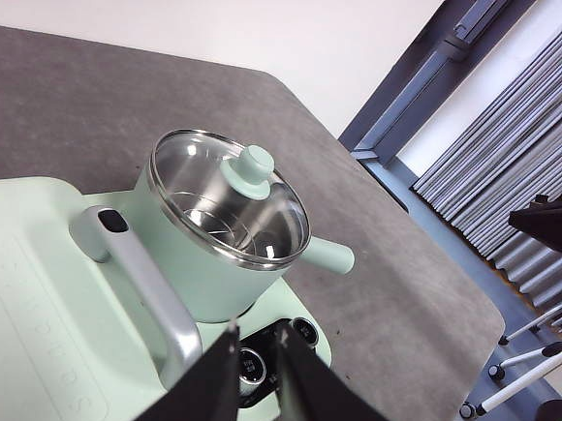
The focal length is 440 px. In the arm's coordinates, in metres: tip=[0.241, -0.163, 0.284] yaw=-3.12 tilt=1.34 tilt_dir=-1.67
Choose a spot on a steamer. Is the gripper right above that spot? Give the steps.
Steamer: pixel (222, 261)
Spot straight below the gripper: below the image
Gap right in the image ≈ 0.027 m
Gap up in the image ≈ 0.173 m
Image right, in the arm's axes = (cos(yaw), sin(yaw)) = (cos(-3.12), sin(-3.12)) = (-1.000, -0.022)
Image up, in the arm's axes = (-sin(yaw), cos(yaw)) = (0.022, -1.000)
Move = gap right × image right + gap up × image up = 0.027 × (-1.000, -0.022) + 0.173 × (0.022, -1.000) = (-0.023, -0.174) m
Target = tip + move = (0.241, -0.163) + (-0.023, -0.174) = (0.218, -0.337) m
Length of the move = √((-0.023)² + (-0.174)²) = 0.176 m
Lined up (within 0.02 m)? 0.176 ≥ 0.02, so no
